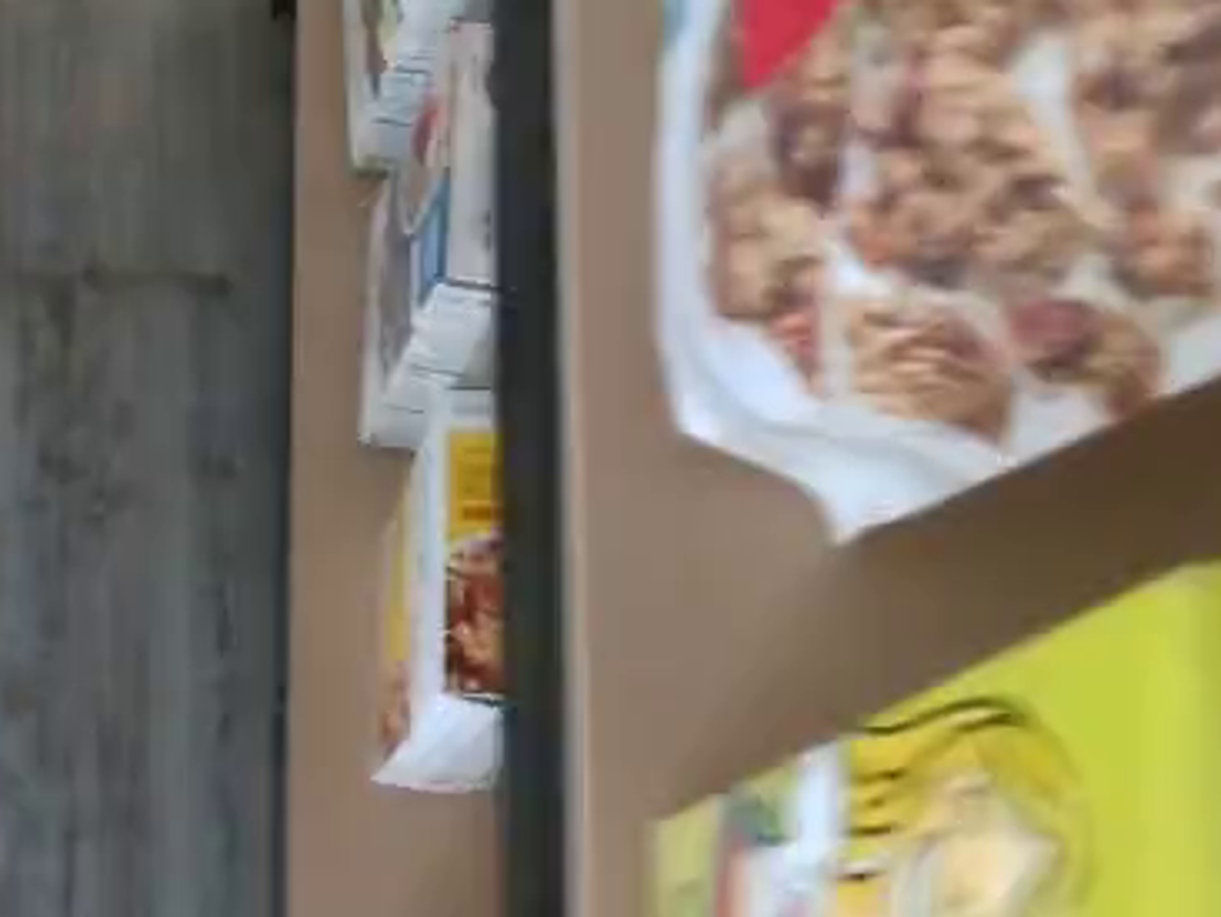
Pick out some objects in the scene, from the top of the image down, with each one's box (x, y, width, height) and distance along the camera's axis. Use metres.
1. white food box: [360, 23, 137, 424]; 0.869 m
2. white food box: [374, 390, 130, 404]; 0.805 m

